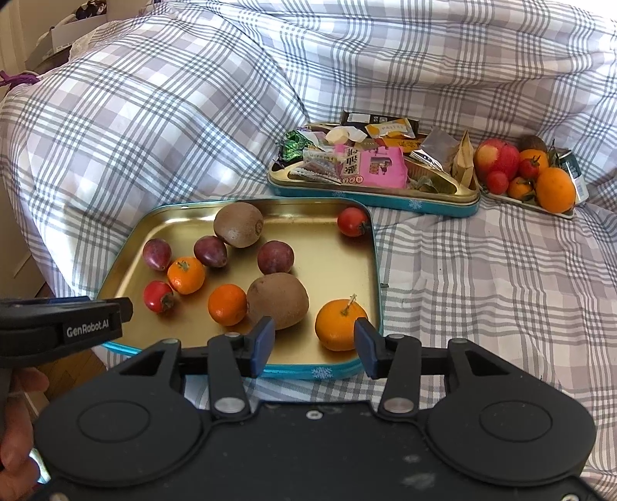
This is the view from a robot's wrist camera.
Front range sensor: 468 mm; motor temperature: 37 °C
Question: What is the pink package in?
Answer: The pink package is in the container with the other snacks.

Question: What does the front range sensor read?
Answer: The front range sensor reads 468 mm.

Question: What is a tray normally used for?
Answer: Holding or carrying things

Question: If I'm looking through this camera, how far away is the apple at pixel (x=498, y=156)?
Answer: approximately 337 millimeters

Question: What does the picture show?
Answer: A black gripper faces a gold tray of assorted fruit on a plaid cloth, with a container of packaged snacks and another group of fruit behind it.

Question: From this vantage point, how far off is the gold tin tray at pixel (x=339, y=270)?
Answer: approximately 301 millimeters

